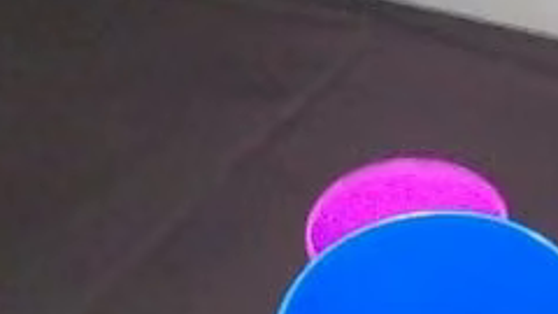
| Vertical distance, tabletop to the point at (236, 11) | 0 inches |
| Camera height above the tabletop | 11 inches |
